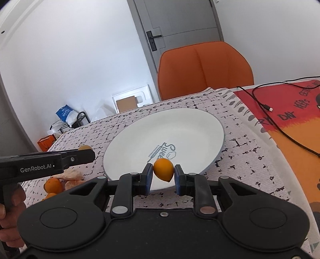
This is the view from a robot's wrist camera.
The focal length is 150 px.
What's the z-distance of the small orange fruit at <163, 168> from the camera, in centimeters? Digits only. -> 13.0
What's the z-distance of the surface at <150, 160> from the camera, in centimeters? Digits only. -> 25.5
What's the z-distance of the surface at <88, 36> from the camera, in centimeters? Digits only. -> 130.5
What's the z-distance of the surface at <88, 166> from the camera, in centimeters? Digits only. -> 29.3
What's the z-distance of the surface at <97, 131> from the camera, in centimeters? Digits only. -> 43.5
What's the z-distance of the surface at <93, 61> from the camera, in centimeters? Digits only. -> 147.6
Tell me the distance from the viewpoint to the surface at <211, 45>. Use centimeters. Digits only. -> 65.5
